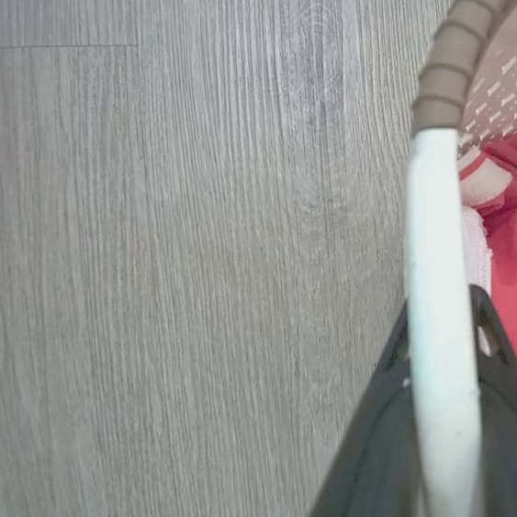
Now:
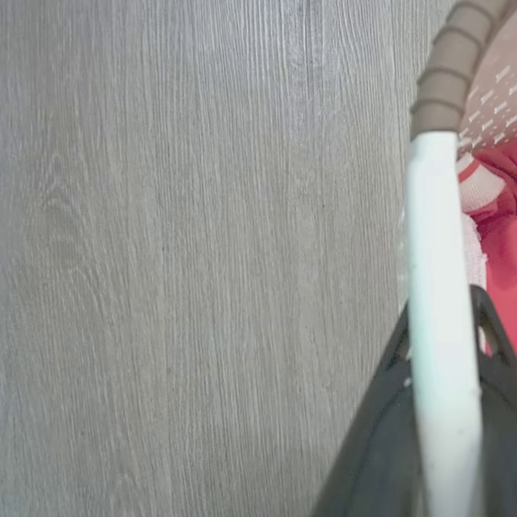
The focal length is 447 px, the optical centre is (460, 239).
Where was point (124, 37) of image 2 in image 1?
[38, 188]
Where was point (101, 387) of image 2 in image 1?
out of view
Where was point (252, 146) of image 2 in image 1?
[242, 340]
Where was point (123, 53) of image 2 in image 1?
[37, 214]
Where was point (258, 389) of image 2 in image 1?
out of view
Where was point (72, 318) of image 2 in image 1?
out of view
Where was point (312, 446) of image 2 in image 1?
out of view
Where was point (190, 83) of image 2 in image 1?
[143, 251]
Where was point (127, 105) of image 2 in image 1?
[44, 296]
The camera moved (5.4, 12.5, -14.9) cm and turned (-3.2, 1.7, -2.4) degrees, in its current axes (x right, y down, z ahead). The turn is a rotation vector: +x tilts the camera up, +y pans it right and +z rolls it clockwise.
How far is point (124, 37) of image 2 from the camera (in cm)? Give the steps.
Match in image 1: (38, 188)
Lens distortion: too large to triangulate
Depth ~ 37.9 cm
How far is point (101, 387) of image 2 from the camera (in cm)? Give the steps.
Match in image 1: out of view, so can't triangulate
Depth ~ 37.6 cm
